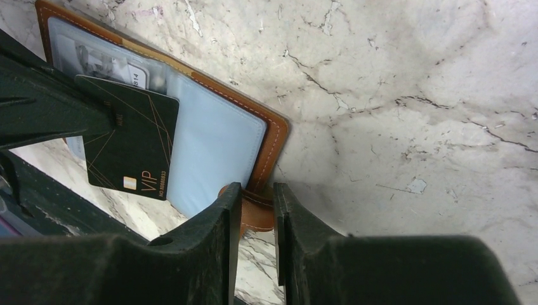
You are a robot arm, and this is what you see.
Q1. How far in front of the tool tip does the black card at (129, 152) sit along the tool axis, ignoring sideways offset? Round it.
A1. 3 cm

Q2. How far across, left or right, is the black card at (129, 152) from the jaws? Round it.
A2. 8 cm to the left

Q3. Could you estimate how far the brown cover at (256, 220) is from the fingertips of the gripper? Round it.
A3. 2 cm

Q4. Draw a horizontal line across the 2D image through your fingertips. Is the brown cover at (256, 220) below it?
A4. yes

